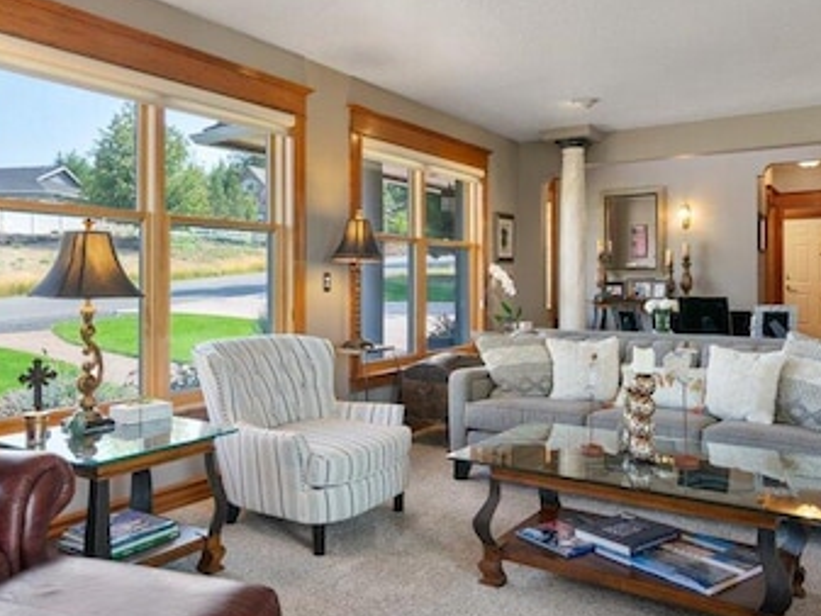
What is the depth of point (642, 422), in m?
2.97
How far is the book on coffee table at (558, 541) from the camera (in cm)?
282.8
